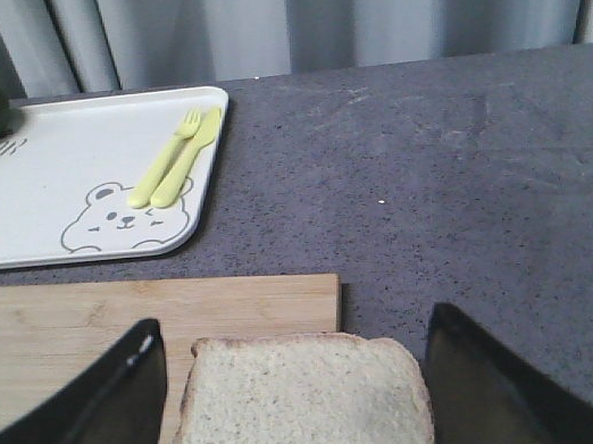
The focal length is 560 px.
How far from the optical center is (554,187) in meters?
0.451

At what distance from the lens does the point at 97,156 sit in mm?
581

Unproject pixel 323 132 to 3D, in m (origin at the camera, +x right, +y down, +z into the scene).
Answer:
(0.027, -0.090, 0.560)

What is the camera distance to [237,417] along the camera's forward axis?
0.313 meters

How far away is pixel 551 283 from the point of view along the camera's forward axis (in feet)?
1.255

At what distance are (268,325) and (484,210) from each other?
197 mm

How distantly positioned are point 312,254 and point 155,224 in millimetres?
145

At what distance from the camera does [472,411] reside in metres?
0.091

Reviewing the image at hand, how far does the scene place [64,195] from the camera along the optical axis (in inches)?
21.00

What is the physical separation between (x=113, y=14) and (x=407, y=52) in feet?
1.145

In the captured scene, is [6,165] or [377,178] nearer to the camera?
[377,178]

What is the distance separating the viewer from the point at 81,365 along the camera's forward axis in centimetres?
36.7

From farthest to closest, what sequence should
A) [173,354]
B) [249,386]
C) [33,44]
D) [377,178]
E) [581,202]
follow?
[33,44] > [377,178] > [581,202] > [173,354] > [249,386]

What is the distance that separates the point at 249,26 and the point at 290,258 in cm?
35.9

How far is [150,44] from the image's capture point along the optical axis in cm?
68.3

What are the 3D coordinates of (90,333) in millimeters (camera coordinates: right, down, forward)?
(-141, 76, 385)

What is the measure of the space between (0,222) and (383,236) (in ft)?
1.142

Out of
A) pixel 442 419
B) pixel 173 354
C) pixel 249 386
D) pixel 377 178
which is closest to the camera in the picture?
pixel 442 419

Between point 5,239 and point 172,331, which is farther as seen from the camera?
point 5,239

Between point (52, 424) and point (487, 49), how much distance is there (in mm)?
680

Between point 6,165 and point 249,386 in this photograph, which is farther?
point 6,165

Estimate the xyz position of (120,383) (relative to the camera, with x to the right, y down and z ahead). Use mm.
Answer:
(-27, 25, 87)

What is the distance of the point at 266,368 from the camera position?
0.331m
